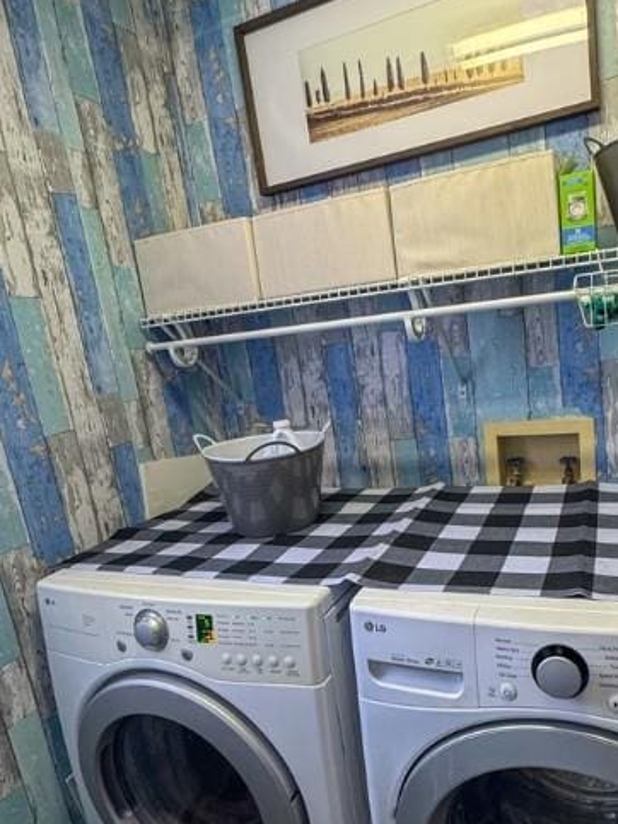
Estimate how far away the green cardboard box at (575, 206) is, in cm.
118.1
